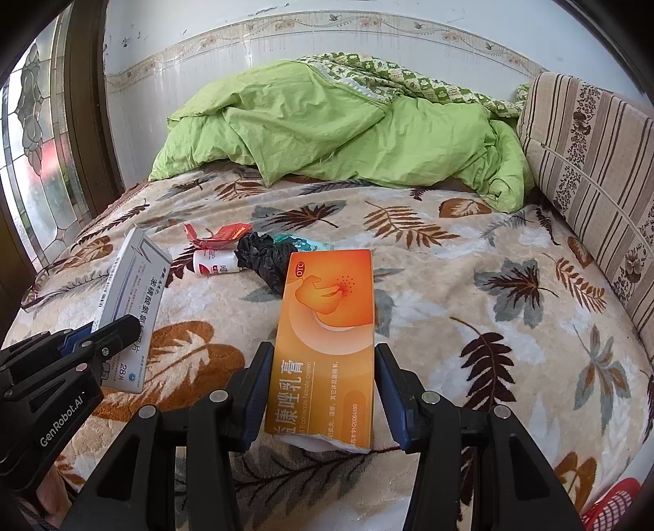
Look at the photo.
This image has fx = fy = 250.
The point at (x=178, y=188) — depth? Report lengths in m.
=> around 0.529 metres
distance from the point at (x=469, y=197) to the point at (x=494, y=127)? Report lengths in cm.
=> around 26.7 centimetres
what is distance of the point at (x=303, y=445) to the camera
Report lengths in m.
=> around 0.094 metres
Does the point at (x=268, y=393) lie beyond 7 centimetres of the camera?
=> yes
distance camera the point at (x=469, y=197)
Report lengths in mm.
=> around 510 millimetres
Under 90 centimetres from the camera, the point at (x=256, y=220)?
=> yes
